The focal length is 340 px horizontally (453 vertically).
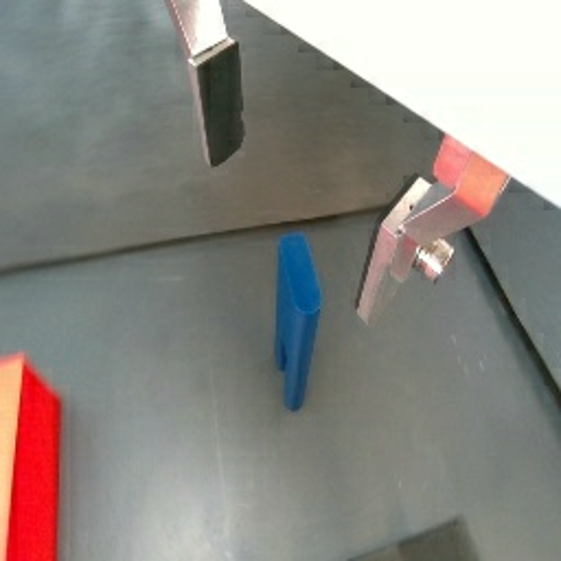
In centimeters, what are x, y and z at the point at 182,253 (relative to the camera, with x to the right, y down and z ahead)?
(-8.2, -1.9, 30.8)

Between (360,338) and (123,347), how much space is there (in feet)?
0.613

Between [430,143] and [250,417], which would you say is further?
[430,143]

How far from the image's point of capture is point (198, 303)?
11.23 inches

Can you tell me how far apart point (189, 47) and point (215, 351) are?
7.01 inches

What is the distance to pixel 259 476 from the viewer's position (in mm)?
226

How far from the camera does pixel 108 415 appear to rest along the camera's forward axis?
241 millimetres

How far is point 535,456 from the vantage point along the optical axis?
23.7 centimetres

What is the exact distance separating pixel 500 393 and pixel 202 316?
0.772 ft

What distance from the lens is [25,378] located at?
205mm

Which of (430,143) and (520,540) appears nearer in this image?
(520,540)

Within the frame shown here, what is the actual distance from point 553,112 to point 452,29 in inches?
0.87

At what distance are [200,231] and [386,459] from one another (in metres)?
0.204

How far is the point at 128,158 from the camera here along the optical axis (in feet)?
0.941

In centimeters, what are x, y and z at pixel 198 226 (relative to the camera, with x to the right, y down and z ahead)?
(-6.7, -3.6, 30.6)

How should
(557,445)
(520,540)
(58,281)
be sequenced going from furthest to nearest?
(58,281) → (557,445) → (520,540)

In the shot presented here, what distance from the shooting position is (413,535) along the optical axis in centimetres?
21.3

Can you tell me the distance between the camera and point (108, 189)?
11.37 inches

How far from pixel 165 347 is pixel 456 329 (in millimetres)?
237

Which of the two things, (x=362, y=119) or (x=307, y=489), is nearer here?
(x=307, y=489)

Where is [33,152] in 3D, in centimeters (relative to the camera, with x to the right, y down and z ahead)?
(-19.5, -7.8, 27.5)

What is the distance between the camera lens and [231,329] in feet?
0.903

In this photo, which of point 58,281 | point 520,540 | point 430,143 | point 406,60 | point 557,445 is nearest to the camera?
point 406,60
